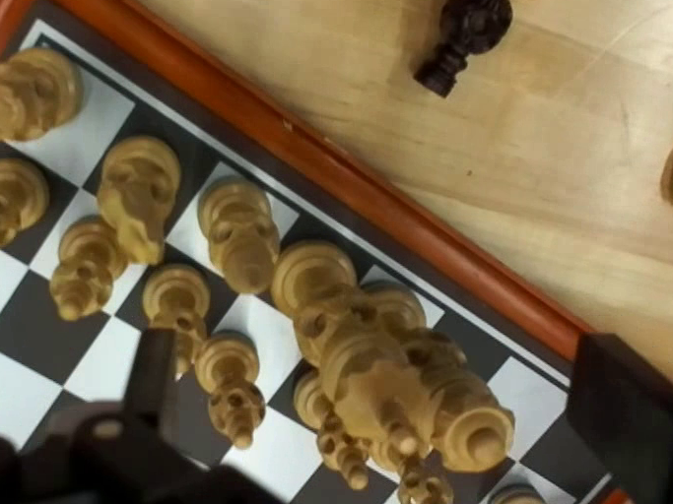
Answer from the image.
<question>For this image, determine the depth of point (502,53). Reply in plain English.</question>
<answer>Along the camera's viewing axis, point (502,53) is 316 mm out.</answer>
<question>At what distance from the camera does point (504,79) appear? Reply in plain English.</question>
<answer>The distance from the camera to point (504,79) is 319 mm.</answer>
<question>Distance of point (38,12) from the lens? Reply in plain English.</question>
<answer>The distance between the lens and point (38,12) is 254 mm.</answer>
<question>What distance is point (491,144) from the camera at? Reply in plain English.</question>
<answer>The depth of point (491,144) is 326 mm.</answer>
